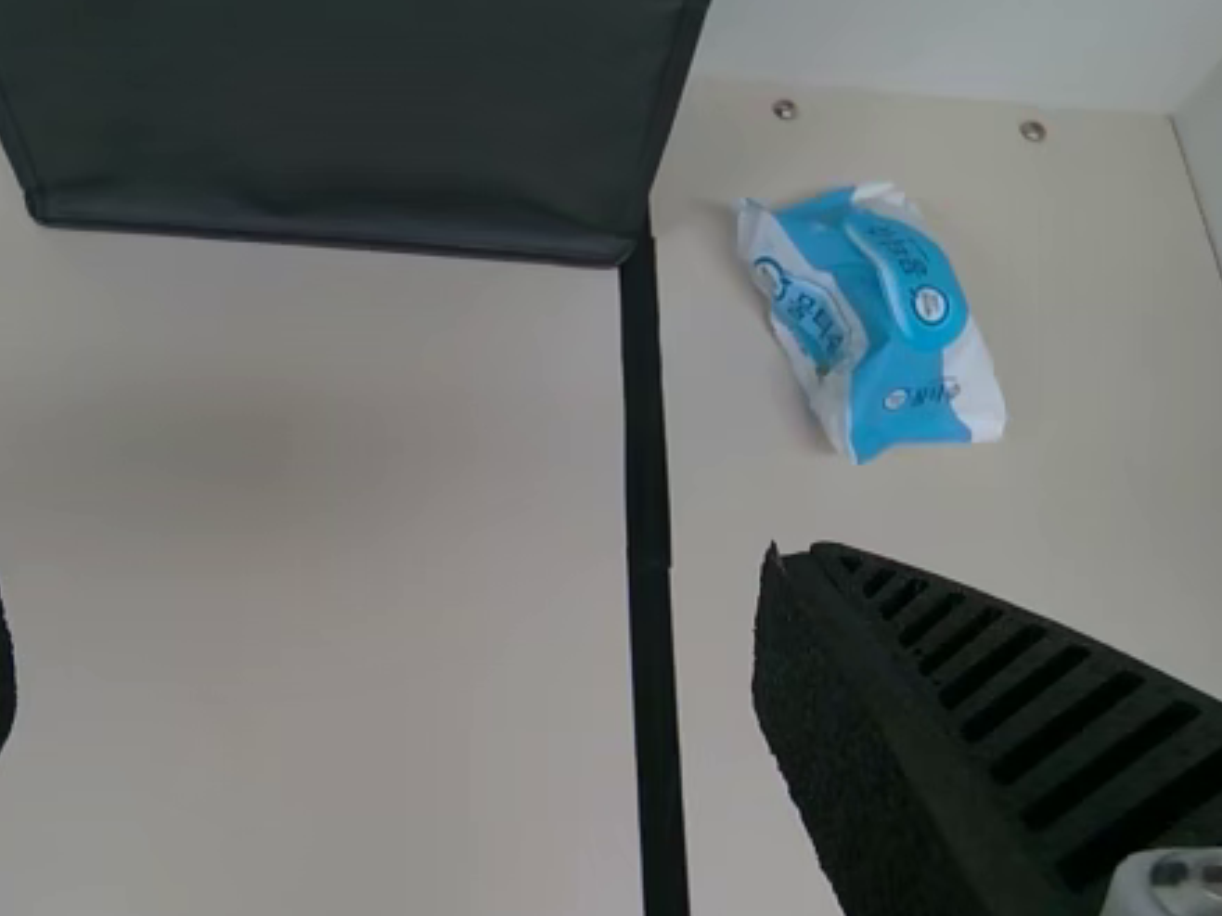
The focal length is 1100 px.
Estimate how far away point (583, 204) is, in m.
0.504
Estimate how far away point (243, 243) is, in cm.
52.5
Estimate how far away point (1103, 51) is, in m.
0.573
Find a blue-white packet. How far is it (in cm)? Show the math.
Pixel: (872, 318)
Opposite edges: (789, 355), (958, 282)
Size in pixels = sqrt((958 - 789)^2 + (355 - 282)^2) = 184 px
True size: about 8.0 cm
Depth = focal length * true size / size in pixels = 1100 * 8.0 / 184 = 47.8 cm
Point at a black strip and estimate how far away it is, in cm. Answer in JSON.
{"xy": [655, 650], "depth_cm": 45.5}
